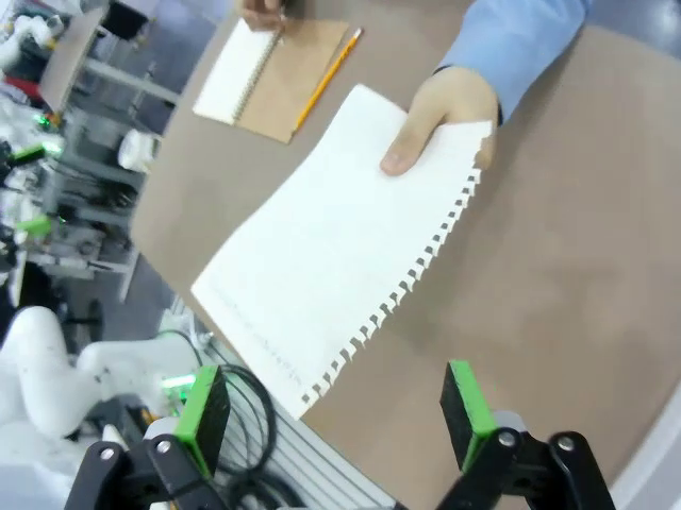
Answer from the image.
**Question:** Farther one, point 568,216 or the paper at pixel 342,239? Format: JSON
**Answer:** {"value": "point 568,216"}

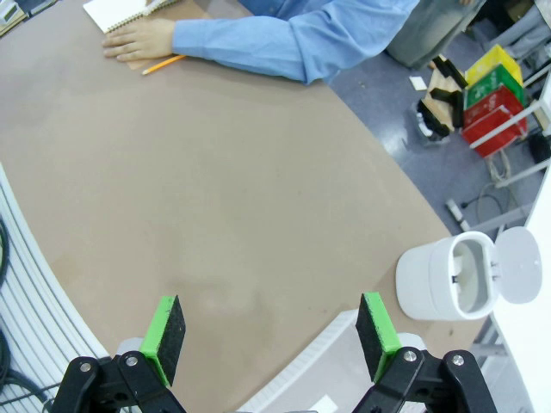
**Question:** Farther one, point 99,286 or point 433,118? Format: JSON
**Answer:** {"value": "point 433,118"}

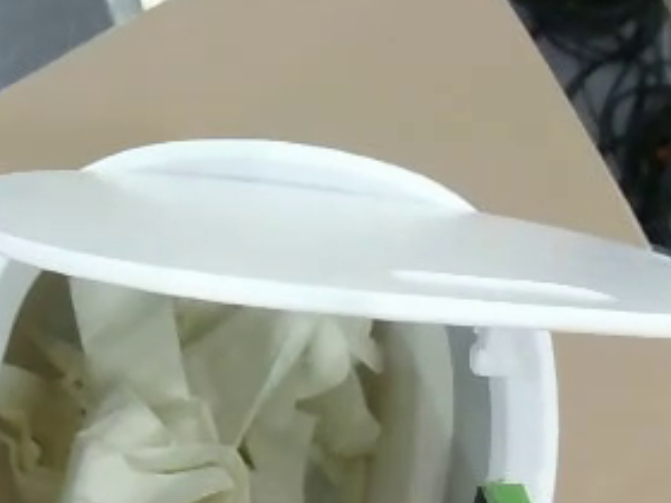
**Question:** Farther one, point 415,17 or point 638,77? Format: JSON
**Answer:** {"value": "point 638,77"}

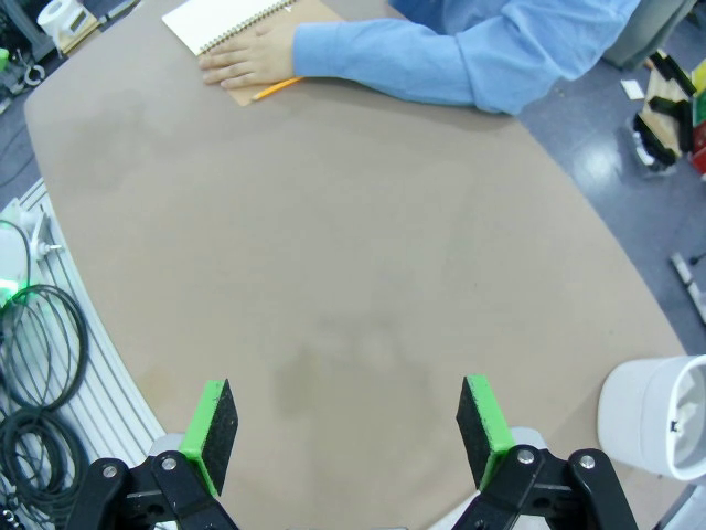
**Question:** Farther one, the orange pencil at pixel 276,86 or the white bucket at pixel 661,415? Format: JSON
**Answer:** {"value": "orange pencil"}

